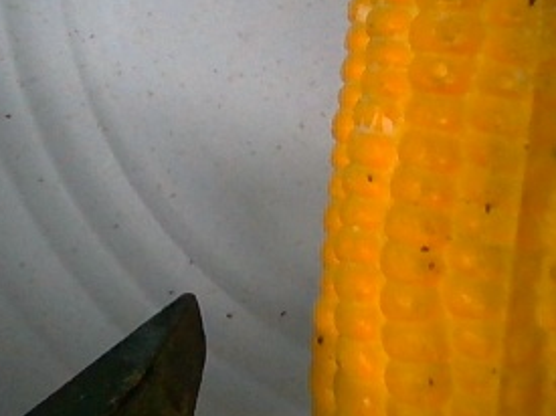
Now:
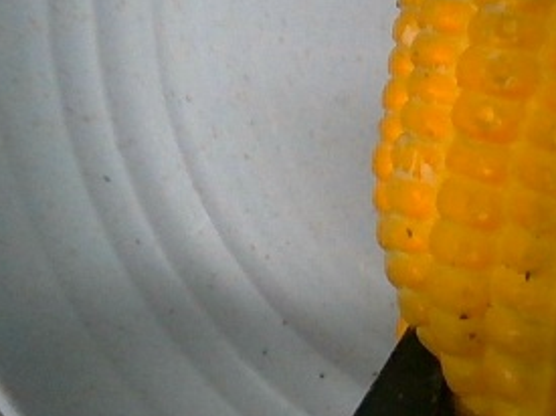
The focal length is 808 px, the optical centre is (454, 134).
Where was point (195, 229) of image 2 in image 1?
[99, 167]
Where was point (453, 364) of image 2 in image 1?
moved
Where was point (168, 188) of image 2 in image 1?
[72, 126]
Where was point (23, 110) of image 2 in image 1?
out of view
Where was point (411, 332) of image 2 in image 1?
on the gripper
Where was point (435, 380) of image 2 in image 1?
on the gripper
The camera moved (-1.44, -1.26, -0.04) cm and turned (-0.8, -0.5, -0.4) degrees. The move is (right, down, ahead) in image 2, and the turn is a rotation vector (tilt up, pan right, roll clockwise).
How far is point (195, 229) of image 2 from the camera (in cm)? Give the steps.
Match in image 1: (99, 167)
Lens distortion: small
Without the rotation = (99, 167) rotated by (0.8, 0.5, 0.4) degrees = (107, 153)
Shift in x = 107 - 195 = -88 px
Pixels from centre = 107 - 454 = -347 px
Depth = (focal length · move right - pixels from centre · move ahead) / shift = (808 · (-1.44) - (-347) · (-0.04)) / (-88) = (-1163.52 - 13.88) / (-88) = -1177.4 / (-88) = 13.4 cm
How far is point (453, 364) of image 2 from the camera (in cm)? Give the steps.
Match in image 1: it moved, so can't triangulate
Depth ≈ 8.1 cm
